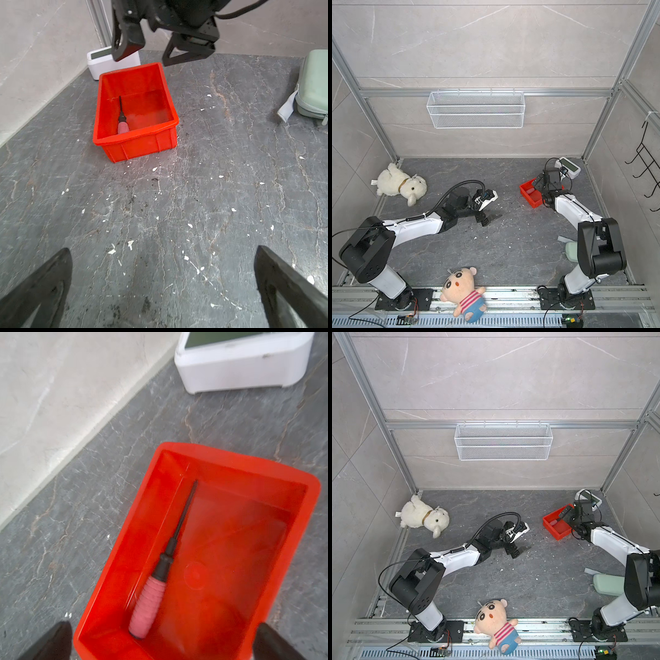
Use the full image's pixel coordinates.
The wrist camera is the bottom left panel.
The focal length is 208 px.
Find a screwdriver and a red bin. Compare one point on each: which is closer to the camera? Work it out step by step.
Screwdriver: pixel (157, 580), depth ≈ 21.0 cm
Red bin: pixel (309, 506), depth ≈ 13.6 cm
Depths: 13.6 < 21.0
Closer to the camera: red bin
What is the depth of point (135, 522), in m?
0.20
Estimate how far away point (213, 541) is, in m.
0.21
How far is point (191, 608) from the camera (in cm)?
20.6
